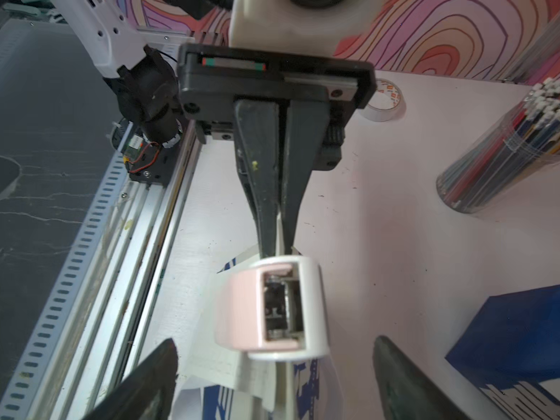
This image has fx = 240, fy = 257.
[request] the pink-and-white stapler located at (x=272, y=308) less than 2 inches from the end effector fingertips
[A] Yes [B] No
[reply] [A]
